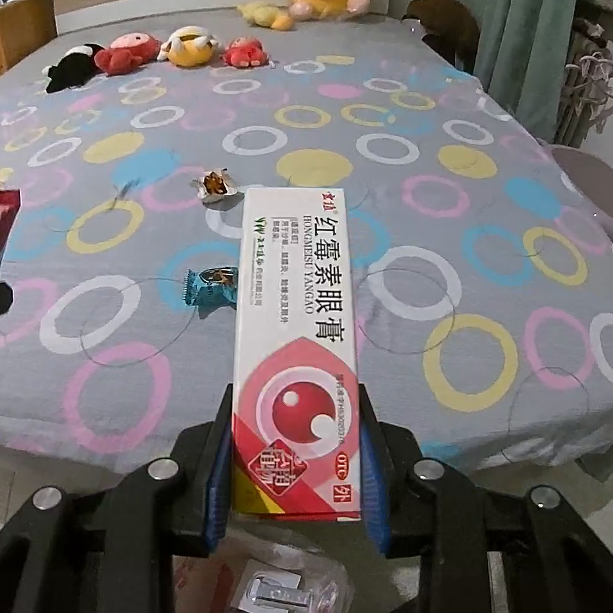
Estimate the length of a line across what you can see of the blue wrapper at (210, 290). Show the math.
Real size ≈ 3.9 cm
Opposite edges: (210, 268), (210, 309)
Apparent size = 309 - 268 = 41 px
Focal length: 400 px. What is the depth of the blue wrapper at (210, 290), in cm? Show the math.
Distance from the camera = focal length × real size / apparent size = 400 × 3.9 / 41 = 38.0 cm
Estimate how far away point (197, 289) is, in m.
0.362
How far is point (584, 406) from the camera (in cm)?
31.2
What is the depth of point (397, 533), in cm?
6.1
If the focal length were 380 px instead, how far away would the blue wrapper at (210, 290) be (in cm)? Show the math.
Distance from the camera = focal length × real size / apparent size = 380 × 3.9 / 41 = 36.1 cm
